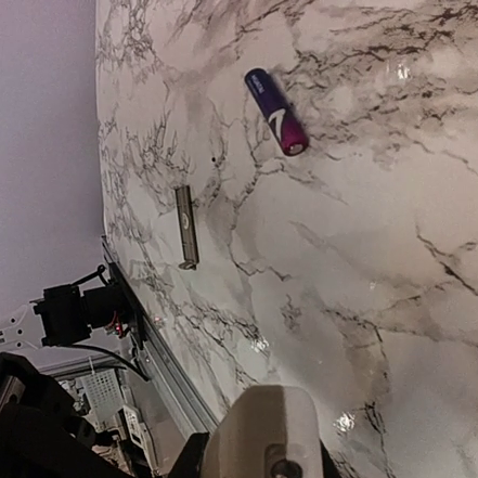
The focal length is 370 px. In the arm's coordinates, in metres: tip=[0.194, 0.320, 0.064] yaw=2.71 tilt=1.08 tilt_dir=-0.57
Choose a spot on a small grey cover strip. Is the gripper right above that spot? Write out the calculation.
Small grey cover strip: at (185, 225)
Where the gripper would land: (390, 376)
Gap right in the picture ≈ -0.184 m
Gap up in the picture ≈ 0.013 m
Picture right, in the arm's axes = (cos(yaw), sin(yaw)) = (cos(2.71), sin(2.71)) = (-0.908, 0.418)
Picture up, in the arm's axes = (-sin(yaw), cos(yaw)) = (-0.418, -0.908)
Move = gap right * picture right + gap up * picture up = -0.184 * (-0.908, 0.418) + 0.013 * (-0.418, -0.908) = (0.162, -0.089) m
New position = tip + move = (0.194, 0.320) + (0.162, -0.089) = (0.356, 0.231) m
Length of the move = sqrt(0.162^2 + (-0.089)^2) = 0.185 m
Lined up (within 0.02 m)? 0.185 >= 0.02, so no
